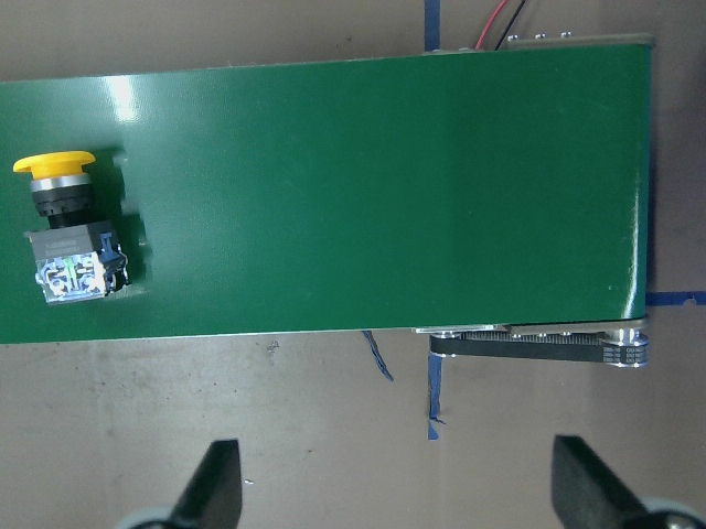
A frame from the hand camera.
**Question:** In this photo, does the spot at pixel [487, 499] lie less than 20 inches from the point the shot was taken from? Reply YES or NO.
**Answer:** YES.

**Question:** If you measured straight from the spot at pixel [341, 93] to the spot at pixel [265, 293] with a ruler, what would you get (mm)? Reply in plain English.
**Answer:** The real-world distance between the spot at pixel [341, 93] and the spot at pixel [265, 293] is approximately 120 millimeters.

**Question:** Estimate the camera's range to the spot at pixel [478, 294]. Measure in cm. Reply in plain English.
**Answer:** Measured from the camera, the spot at pixel [478, 294] is 29.1 centimeters away.

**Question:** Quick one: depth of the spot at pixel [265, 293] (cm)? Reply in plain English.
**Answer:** From where the picture was taken, the spot at pixel [265, 293] is about 29.5 centimeters away.

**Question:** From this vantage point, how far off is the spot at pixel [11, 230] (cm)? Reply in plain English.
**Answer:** The z-distance from the camera to the spot at pixel [11, 230] is 29.8 centimeters.

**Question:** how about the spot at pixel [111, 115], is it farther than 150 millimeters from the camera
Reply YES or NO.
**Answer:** YES.

